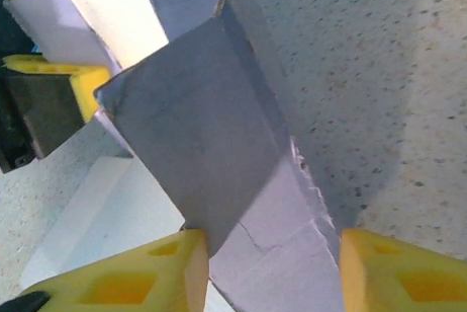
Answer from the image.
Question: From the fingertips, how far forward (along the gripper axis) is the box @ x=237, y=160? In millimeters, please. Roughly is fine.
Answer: around 7 millimeters

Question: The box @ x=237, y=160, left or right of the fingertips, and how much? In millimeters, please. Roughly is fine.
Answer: left 8 millimeters

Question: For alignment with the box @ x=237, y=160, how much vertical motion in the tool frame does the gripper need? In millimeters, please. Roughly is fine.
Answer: up 20 millimeters

